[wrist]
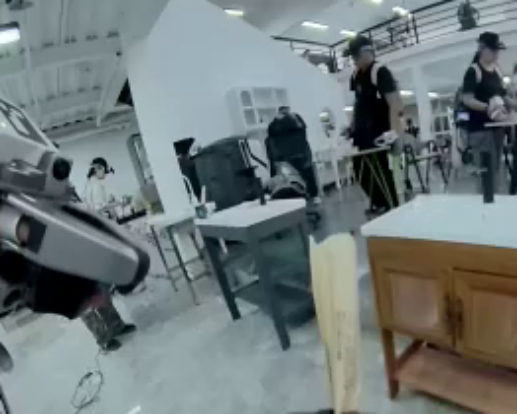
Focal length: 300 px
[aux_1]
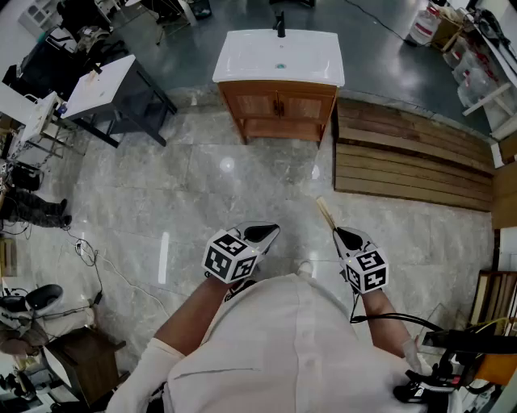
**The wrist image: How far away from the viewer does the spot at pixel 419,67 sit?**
About 17.5 feet.

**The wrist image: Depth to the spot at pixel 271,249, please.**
About 6.8 feet.

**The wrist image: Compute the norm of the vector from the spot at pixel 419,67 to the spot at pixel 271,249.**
About 18.1 feet.

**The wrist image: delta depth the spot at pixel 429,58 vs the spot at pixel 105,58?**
About 5.2 feet.

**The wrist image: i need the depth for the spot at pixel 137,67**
About 10.5 feet.

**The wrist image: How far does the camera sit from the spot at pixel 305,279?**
About 6.6 feet.

